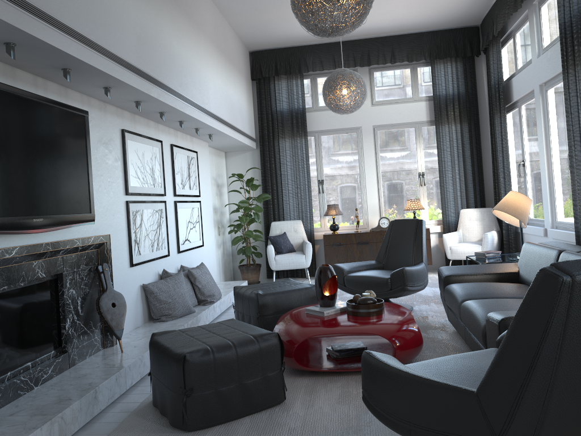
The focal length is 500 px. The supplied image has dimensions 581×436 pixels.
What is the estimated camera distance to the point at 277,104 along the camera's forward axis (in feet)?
23.7

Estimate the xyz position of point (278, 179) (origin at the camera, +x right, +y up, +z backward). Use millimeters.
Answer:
(-175, 260, -7204)

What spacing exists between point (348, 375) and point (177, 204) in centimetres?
272

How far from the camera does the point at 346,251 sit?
22.0 ft

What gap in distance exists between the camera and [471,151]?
684cm

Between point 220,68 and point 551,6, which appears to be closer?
point 551,6

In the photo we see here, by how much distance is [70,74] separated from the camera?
9.67ft

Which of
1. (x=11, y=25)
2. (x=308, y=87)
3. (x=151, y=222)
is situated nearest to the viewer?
(x=11, y=25)

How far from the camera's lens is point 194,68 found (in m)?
4.66

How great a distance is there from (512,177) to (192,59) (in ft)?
14.1

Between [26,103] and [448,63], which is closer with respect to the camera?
[26,103]

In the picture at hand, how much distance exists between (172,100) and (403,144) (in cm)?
401

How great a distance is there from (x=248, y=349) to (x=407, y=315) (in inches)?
46.0

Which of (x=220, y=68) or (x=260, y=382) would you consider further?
(x=220, y=68)

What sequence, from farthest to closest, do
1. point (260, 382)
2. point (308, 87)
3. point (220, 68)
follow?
point (308, 87) → point (220, 68) → point (260, 382)

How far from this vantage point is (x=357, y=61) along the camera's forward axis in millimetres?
6990

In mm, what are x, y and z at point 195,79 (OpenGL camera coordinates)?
(-884, 1097, -4675)

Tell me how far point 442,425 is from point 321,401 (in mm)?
1128

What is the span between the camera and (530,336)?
4.53 feet

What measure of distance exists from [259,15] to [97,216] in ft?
11.5

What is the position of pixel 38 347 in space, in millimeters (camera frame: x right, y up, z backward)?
(-1400, -834, -2798)

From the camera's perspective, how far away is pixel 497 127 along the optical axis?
20.7 ft

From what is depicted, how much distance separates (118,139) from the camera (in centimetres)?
389
